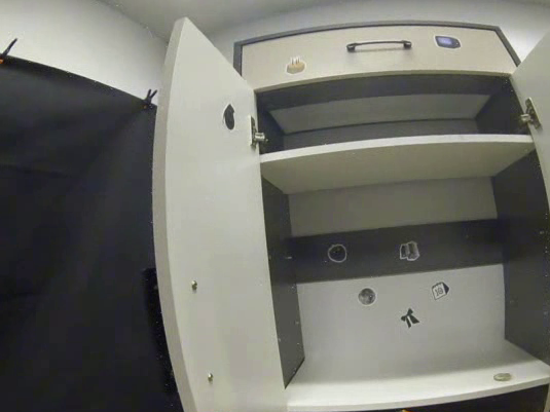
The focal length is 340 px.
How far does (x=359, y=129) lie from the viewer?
2.313 ft

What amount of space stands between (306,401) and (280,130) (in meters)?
0.597

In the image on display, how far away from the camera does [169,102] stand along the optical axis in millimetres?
282

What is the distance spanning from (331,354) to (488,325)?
1.189ft

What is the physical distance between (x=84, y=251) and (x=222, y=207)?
71.1cm

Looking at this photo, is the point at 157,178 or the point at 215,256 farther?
the point at 215,256

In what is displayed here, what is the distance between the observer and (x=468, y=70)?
0.451 metres

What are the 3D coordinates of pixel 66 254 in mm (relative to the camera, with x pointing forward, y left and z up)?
(792, 588, -113)

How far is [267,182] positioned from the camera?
1.980 ft

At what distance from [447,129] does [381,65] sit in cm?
28.2

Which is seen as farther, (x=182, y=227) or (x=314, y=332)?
(x=314, y=332)

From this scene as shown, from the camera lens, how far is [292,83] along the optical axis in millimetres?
528

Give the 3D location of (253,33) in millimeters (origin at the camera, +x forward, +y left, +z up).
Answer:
(1790, 172, 1229)

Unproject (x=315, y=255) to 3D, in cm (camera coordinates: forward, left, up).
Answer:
(69.0, -8.4, -11.7)

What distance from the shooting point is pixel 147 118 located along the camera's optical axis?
3.863 ft

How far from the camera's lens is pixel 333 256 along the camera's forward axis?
681 mm

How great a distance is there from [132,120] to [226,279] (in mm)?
1012

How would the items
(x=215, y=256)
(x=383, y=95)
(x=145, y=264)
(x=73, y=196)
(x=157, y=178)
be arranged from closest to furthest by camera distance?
(x=157, y=178)
(x=215, y=256)
(x=383, y=95)
(x=73, y=196)
(x=145, y=264)

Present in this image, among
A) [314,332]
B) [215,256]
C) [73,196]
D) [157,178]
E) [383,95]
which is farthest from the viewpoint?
[73,196]

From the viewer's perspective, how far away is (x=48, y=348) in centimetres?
64.7

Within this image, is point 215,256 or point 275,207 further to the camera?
point 275,207

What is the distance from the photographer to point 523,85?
0.398 meters

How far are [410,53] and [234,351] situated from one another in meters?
0.567
